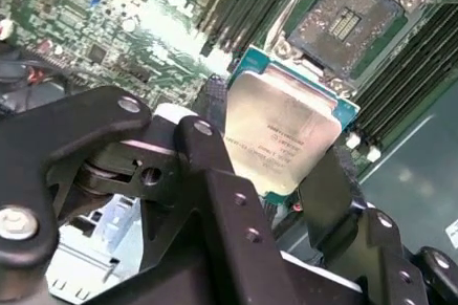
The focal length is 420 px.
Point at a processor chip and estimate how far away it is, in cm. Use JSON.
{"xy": [282, 128], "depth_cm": 14.7}
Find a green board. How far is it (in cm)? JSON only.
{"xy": [90, 14], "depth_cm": 28.1}
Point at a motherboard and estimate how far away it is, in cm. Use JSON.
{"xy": [114, 9], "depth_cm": 27.9}
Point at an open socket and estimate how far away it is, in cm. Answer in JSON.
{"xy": [353, 7], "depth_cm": 26.6}
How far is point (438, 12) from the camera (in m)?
0.27
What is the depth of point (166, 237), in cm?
9.6
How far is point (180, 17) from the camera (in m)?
0.28
